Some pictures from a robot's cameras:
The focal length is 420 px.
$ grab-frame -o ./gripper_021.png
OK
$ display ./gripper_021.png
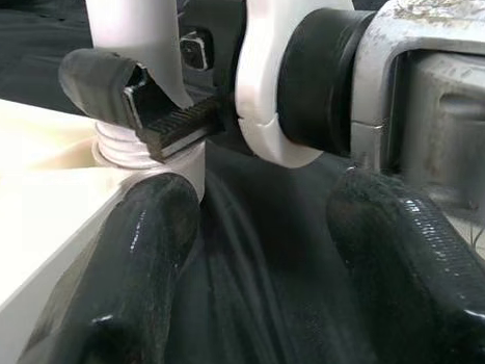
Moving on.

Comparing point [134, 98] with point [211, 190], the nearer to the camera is point [134, 98].
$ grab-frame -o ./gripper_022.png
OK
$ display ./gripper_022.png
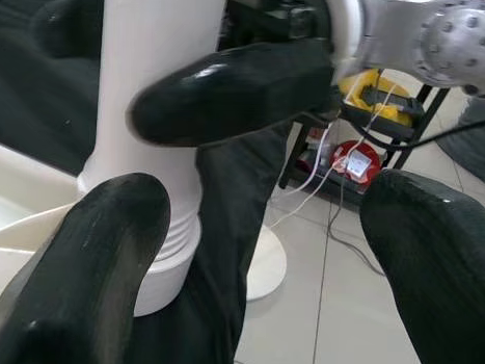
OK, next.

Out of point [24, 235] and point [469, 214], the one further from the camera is point [24, 235].
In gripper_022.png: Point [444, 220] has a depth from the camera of 7.3 centimetres.
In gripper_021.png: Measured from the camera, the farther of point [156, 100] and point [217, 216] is point [217, 216].
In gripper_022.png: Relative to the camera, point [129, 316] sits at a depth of 7.9 centimetres.
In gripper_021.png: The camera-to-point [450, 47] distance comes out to 8.8 centimetres.
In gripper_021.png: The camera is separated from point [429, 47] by 9.0 centimetres.
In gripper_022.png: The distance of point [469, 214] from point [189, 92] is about 7.5 centimetres.
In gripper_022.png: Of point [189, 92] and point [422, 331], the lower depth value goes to point [422, 331].
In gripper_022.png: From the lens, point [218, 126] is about 12.5 centimetres away.
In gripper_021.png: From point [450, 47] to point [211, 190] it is 14.2 centimetres.
